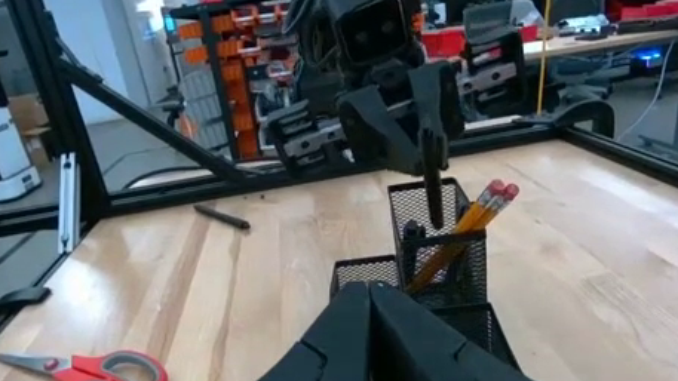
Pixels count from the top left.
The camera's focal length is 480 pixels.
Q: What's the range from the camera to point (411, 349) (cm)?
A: Maybe 7.0 cm.
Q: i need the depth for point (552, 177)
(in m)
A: Roughly 0.612 m from the viewpoint.
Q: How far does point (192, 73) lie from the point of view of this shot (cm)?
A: It's roughly 232.3 cm from the lens.
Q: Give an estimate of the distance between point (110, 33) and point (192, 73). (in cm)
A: approx 257.8 cm
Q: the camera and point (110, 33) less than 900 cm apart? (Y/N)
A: Y
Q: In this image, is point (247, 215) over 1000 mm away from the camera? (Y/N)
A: N
